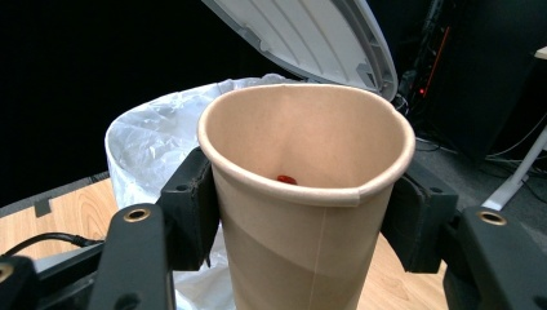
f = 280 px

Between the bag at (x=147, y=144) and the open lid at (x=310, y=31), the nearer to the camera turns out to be the open lid.
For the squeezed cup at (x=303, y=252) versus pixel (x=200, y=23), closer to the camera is the squeezed cup at (x=303, y=252).
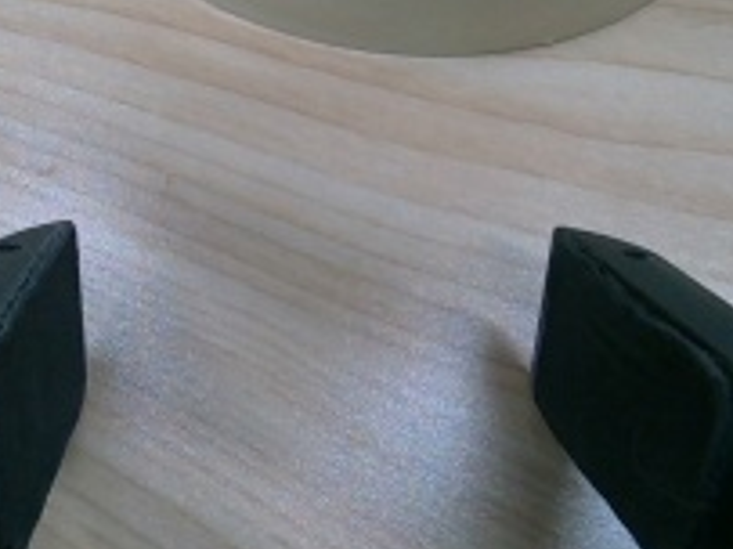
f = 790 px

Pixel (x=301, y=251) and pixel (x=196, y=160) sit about 0.02 meters from each other.
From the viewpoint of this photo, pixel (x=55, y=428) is 0.08 meters away.
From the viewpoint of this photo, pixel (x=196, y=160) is 0.12 meters away.
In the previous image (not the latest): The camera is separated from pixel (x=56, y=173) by 1.11 meters.
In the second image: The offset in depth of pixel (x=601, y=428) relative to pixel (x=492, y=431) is -0.02 meters.
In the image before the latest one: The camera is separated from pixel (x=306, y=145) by 0.13 meters.
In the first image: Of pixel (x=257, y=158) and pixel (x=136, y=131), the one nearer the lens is pixel (x=257, y=158).
